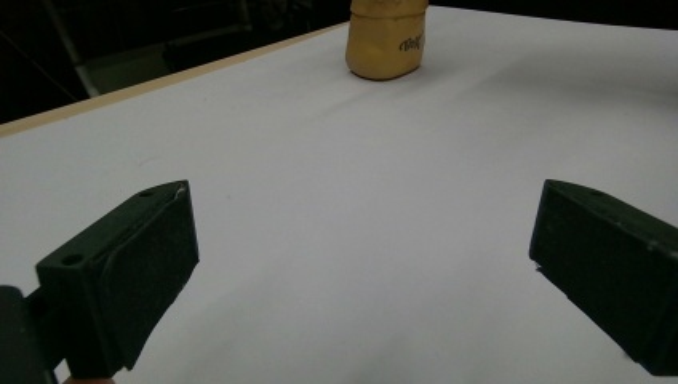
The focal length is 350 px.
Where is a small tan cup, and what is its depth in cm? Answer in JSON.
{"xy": [384, 47], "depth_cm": 33.9}
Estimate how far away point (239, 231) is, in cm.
19.9
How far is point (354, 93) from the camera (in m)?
0.342
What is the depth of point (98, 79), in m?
1.425
